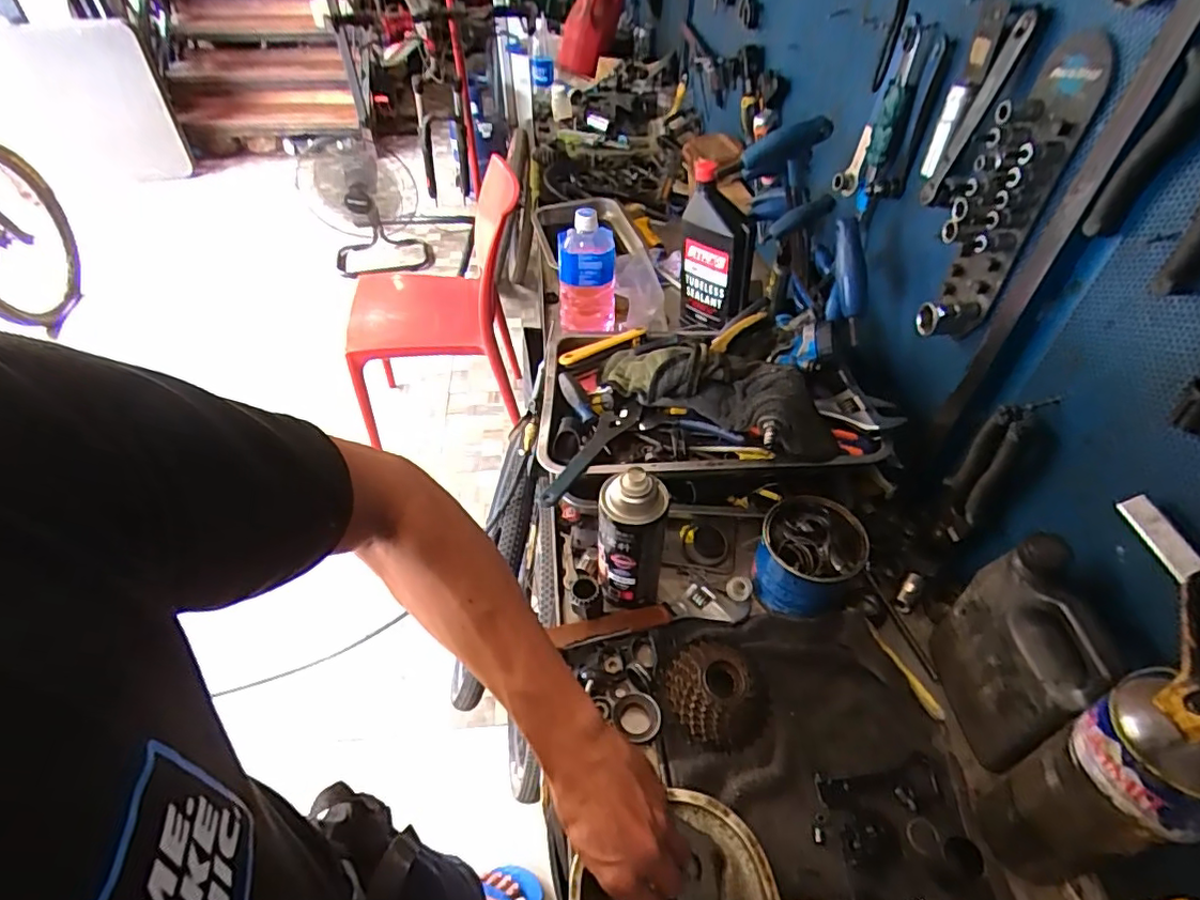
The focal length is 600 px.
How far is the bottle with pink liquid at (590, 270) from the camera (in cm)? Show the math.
Endpoints: (586, 207), (586, 333)
Physical size: about 18.5 cm
Size in pixels = 333 - 207 = 126 px
Distance = focal length * physical size / size in pixels = 600 * 18.5 / 126 = 88.1 cm
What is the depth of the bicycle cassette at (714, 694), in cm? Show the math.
Endpoints: (714, 639), (714, 751)
Physical size: about 10.5 cm
Size in pixels = 751 - 639 = 112 px
Distance = focal length * physical size / size in pixels = 600 * 10.5 / 112 = 56.2 cm
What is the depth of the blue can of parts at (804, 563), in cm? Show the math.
Endpoints: (810, 495), (810, 617)
Physical size: about 12.7 cm
Size in pixels = 617 - 495 = 122 px
Distance = focal length * physical size / size in pixels = 600 * 12.7 / 122 = 62.5 cm
